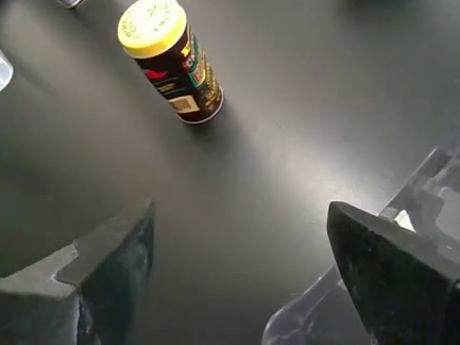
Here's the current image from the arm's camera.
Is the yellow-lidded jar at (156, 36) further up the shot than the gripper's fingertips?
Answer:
Yes.
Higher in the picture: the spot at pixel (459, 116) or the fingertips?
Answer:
The spot at pixel (459, 116).
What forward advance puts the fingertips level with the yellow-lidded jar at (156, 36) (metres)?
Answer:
Around 0.151 m.
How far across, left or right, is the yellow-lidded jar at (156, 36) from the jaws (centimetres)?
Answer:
Left: 4.9 cm.
